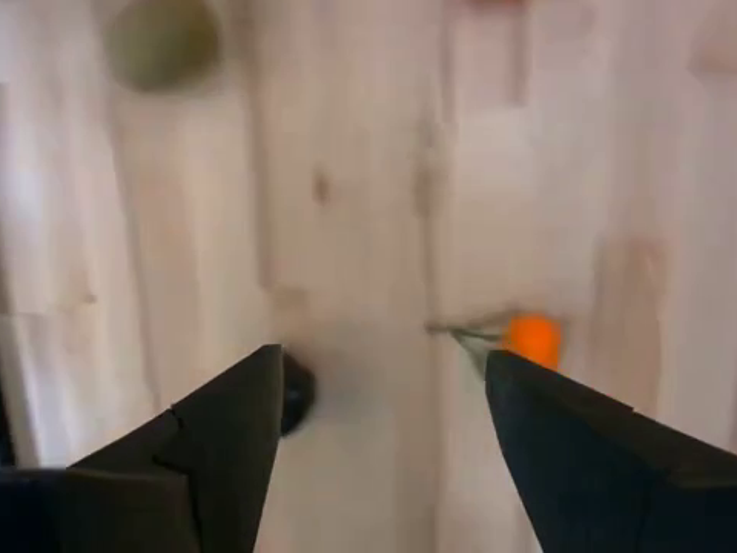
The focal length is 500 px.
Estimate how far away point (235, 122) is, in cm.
32.6
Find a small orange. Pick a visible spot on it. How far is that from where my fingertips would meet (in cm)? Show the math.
Where the fingertips would meet: at (386, 368), depth ~ 11.0 cm
Small orange: at (532, 337), depth ~ 29.0 cm
Forward = object depth - fingertip depth = 29.0 - 11.0 = 18.0 cm
Right of the fingertips ~ 10.2 cm
Down from the fingertips ~ 1.4 cm
Straight-line distance = sqrt(forward**2 + right**2 + down**2) = sqrt(18.0**2 + 10.2**2 + 1.4**2) = 20.7 cm
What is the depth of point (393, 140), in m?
0.312
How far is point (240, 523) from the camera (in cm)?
7.9
